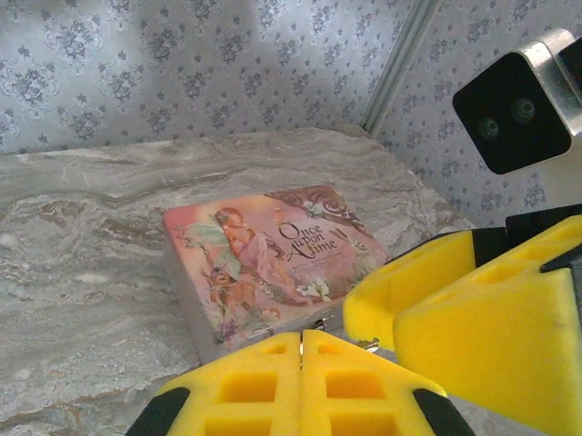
<question>The spot at pixel [488, 274] — depth?</question>
<answer>roughly 9.1 cm</answer>
<question>Is it the pink box at [264, 263] or the spot at pixel [250, 79] that's farther from the camera?</question>
<answer>the spot at pixel [250, 79]</answer>
<question>Distance between the spot at pixel [87, 216] and the pink box at [264, 263] please</question>
<answer>roughly 26.0 cm</answer>
<question>Are the camera and the spot at pixel [87, 216] separated by more than 100 cm? Write 1 for yes and 0 for no.</question>
<answer>0</answer>
<question>Measure how far the spot at pixel [76, 46] and the spot at pixel [331, 216] are from each other.</question>
<answer>roughly 41.3 cm</answer>
<question>Can you tell how far the spot at pixel [76, 46] is from the camera?</question>
<answer>roughly 47.6 cm</answer>
<question>The spot at pixel [265, 357] — depth?</question>
<answer>roughly 7.6 cm</answer>
<question>Is the distance from the camera to the spot at pixel [421, 52] greater than the distance to the spot at pixel [331, 216]? Write 1 for yes and 0 for no.</question>
<answer>1</answer>
